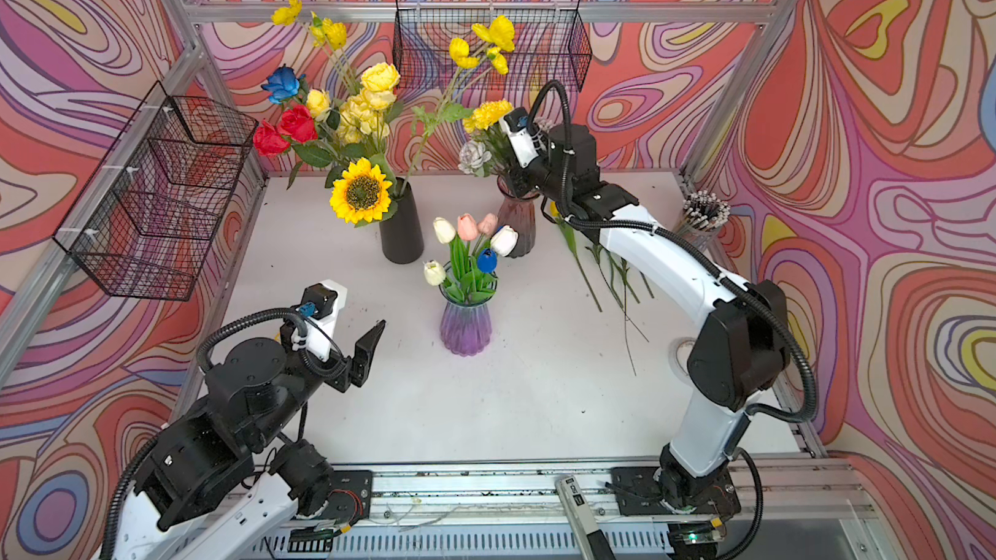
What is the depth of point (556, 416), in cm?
84.0
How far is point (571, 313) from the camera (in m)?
0.963
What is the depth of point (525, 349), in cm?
91.5
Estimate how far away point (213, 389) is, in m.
0.422
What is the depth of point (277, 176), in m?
1.248
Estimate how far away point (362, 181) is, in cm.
66.7
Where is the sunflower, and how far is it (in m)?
(359, 196), 0.667 m
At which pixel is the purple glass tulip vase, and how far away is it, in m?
(464, 332), 0.965 m
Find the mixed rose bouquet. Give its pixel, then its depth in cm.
(319, 131), 70.8 cm
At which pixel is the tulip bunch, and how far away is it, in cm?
(474, 246), 77.8 cm
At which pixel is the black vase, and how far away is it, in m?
(402, 232), 0.986 m
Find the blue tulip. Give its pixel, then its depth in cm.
(488, 259), 67.6 cm
